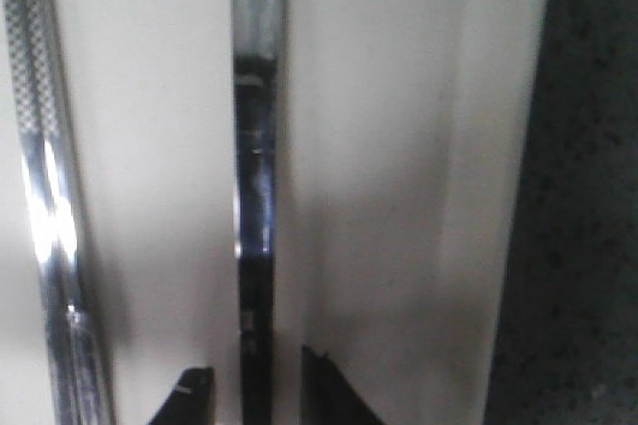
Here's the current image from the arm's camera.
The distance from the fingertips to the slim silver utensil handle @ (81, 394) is 4.4 cm.
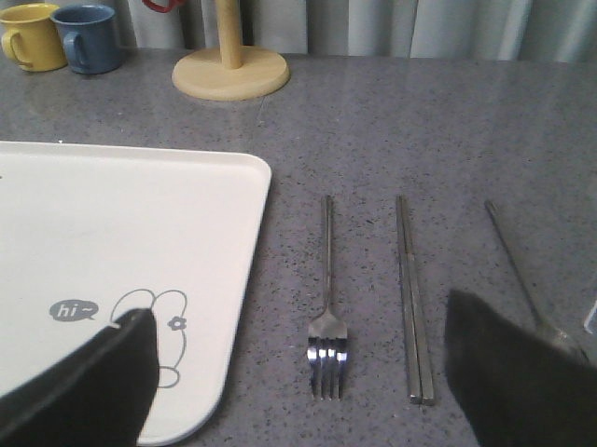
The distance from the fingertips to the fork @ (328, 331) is 18.2 cm.
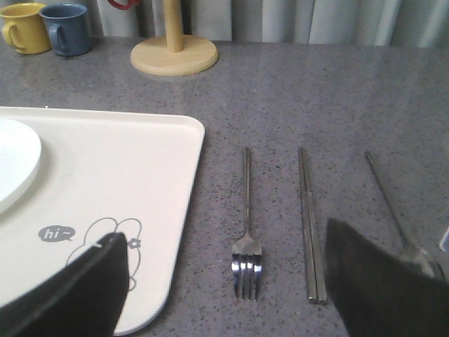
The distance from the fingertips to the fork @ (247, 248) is 18.5 cm.
